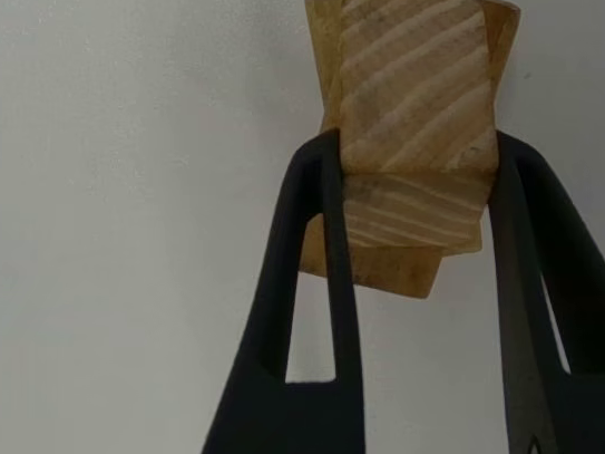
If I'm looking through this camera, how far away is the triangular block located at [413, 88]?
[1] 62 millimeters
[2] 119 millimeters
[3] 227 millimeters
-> 2
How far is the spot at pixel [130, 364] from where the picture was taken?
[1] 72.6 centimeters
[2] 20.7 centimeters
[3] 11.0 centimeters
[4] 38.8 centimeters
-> 2
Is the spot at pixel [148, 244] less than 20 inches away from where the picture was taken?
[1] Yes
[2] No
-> 1
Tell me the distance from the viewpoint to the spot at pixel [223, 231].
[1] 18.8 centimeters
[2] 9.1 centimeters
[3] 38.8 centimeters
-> 1
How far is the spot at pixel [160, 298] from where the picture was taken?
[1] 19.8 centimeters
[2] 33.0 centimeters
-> 1
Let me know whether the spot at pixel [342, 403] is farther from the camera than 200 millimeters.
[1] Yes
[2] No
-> 2
